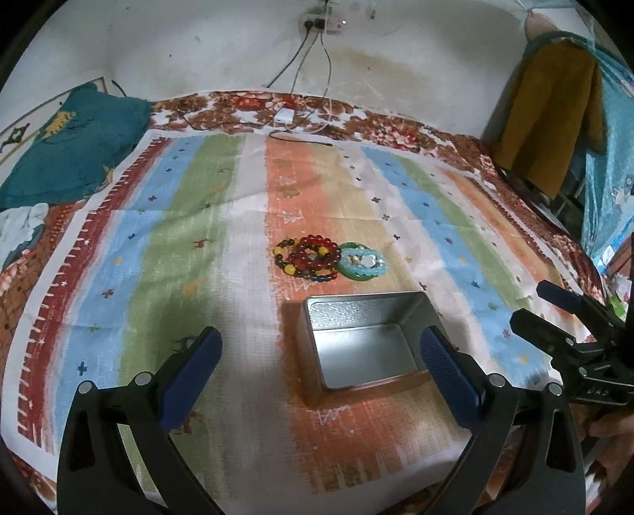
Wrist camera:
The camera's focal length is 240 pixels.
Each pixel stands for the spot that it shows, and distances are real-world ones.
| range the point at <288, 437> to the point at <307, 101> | 107.8 centimetres. |
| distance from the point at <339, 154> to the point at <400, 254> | 40.4 centimetres. |
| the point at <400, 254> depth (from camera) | 40.0 centimetres. |
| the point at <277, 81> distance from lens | 80.8 centimetres. |
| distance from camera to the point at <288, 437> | 17.7 centimetres. |
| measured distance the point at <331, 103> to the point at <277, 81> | 25.3 centimetres. |
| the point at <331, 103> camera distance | 87.1 centimetres. |
